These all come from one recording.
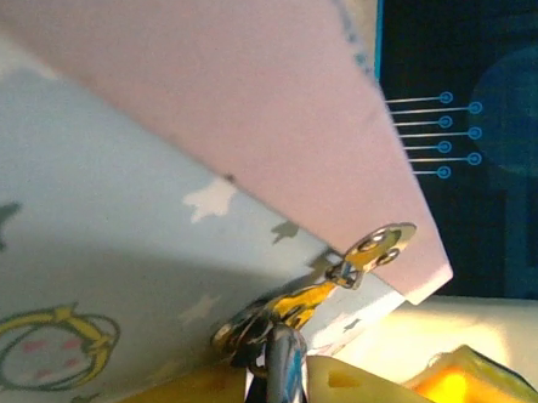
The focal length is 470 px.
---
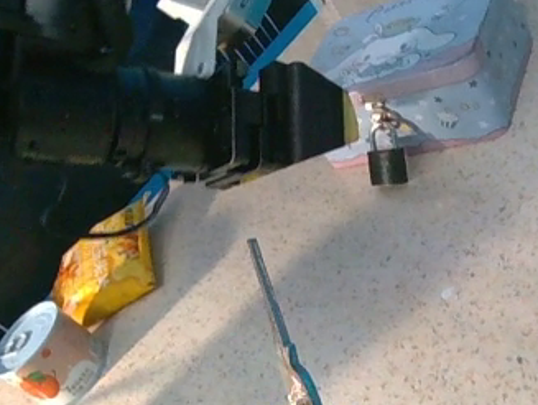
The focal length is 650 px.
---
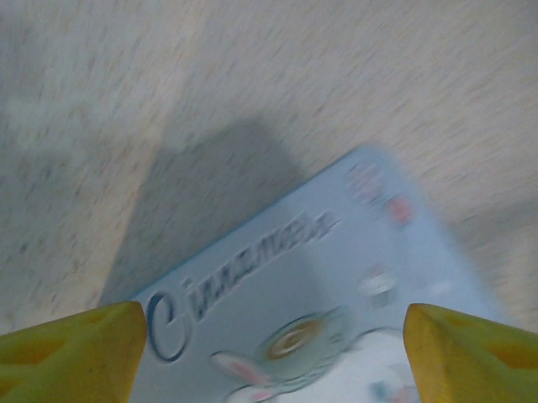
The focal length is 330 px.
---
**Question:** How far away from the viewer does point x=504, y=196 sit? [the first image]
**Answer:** Approximately 617 millimetres.

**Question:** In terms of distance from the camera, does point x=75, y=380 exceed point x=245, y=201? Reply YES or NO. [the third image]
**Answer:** NO

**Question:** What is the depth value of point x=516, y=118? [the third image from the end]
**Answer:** Roughly 630 millimetres.

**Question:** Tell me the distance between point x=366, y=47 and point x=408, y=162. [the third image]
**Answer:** Roughly 98 millimetres.

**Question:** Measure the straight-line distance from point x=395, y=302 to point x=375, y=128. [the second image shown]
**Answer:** That's roughly 153 millimetres.

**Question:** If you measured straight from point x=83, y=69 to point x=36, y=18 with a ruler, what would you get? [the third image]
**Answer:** The distance is about 45 millimetres.

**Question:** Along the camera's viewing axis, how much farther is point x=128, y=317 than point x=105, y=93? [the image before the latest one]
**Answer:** Close to 279 millimetres.

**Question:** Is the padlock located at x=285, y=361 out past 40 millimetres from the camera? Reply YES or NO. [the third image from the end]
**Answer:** YES

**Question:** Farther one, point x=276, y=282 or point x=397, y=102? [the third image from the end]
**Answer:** Farther: point x=397, y=102

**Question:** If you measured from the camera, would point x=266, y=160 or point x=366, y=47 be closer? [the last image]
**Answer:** Looks like point x=266, y=160.

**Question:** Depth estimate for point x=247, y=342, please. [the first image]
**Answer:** Roughly 80 millimetres from the viewpoint.

